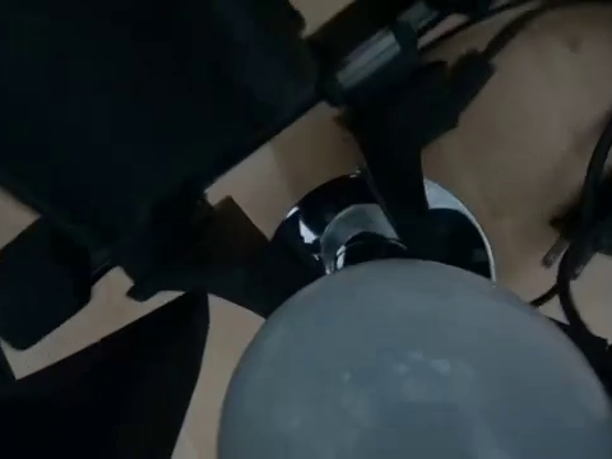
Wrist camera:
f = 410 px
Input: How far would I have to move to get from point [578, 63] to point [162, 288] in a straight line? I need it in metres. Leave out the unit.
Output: 0.186
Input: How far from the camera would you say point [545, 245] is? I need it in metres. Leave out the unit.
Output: 0.179
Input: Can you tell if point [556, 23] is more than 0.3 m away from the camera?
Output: No
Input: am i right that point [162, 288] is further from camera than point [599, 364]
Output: Yes
